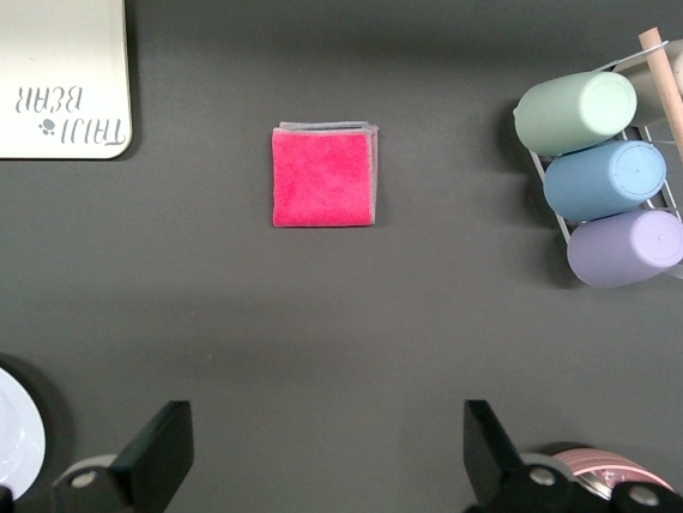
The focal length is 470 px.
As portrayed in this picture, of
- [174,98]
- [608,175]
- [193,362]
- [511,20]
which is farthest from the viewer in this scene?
[193,362]

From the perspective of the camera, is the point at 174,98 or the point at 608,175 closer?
the point at 608,175

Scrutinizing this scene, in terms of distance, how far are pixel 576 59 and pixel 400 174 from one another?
24.0 centimetres

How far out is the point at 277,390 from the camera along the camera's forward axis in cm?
60.7

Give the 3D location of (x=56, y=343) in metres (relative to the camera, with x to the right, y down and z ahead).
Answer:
(-0.374, 0.114, 0.613)

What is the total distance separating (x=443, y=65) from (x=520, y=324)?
32.7 centimetres

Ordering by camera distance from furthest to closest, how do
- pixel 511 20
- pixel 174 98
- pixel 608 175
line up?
pixel 174 98, pixel 511 20, pixel 608 175

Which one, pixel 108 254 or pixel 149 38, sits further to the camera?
pixel 108 254

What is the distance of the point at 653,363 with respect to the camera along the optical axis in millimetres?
576

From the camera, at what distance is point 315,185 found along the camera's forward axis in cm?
54.1

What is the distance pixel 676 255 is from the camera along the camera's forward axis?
1.305 ft

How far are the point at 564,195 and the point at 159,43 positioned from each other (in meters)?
0.48

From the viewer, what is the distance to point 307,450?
0.62 metres

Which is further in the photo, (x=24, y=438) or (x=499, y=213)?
(x=24, y=438)

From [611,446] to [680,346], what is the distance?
0.507ft

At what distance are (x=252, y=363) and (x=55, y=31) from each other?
46.6 centimetres

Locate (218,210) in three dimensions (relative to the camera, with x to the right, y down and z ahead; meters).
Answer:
(-0.151, -0.057, 0.573)

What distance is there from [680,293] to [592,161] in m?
0.28

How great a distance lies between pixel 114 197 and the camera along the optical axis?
0.58m

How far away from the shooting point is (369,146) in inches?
21.04

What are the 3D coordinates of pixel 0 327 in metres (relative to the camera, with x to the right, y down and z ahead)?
(-0.449, 0.094, 0.614)

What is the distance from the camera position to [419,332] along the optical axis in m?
0.58

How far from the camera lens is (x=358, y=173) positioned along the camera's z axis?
1.761 feet
